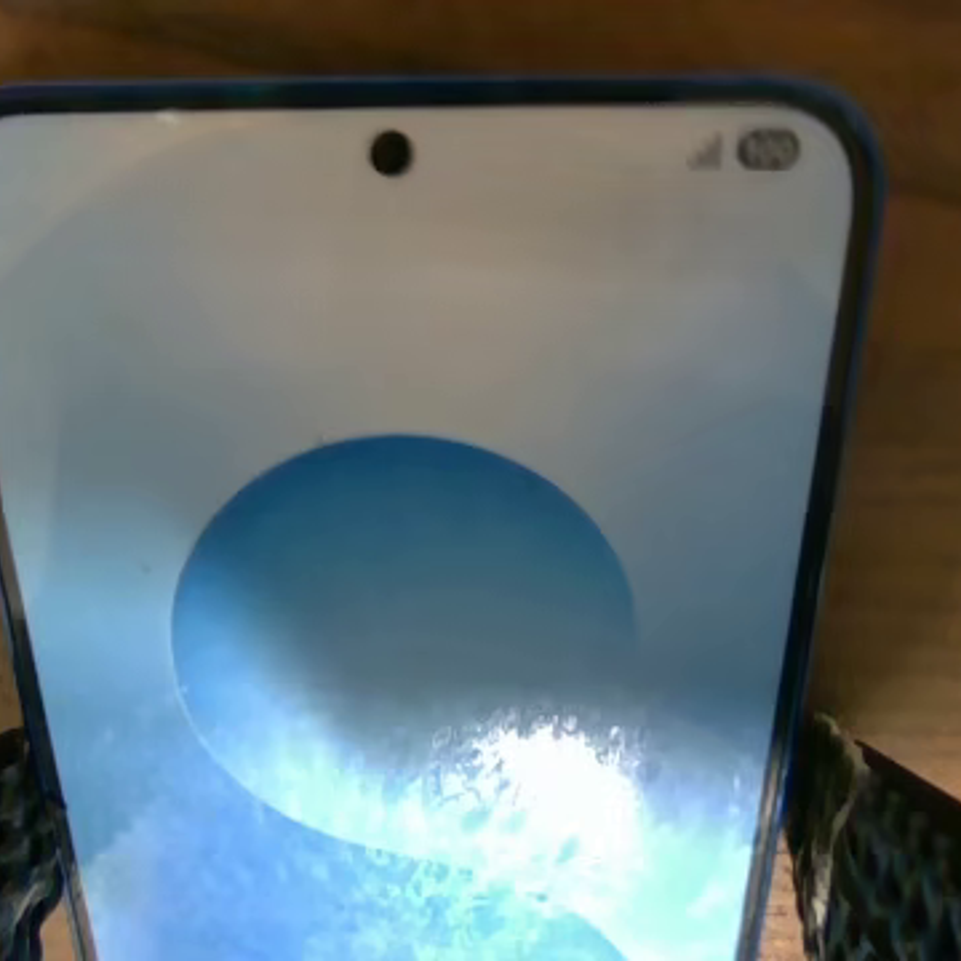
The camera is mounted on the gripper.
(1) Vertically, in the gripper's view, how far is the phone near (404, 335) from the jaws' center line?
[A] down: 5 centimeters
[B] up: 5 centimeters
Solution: [B] up: 5 centimeters
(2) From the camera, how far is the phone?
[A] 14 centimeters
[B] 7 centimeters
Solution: [B] 7 centimeters
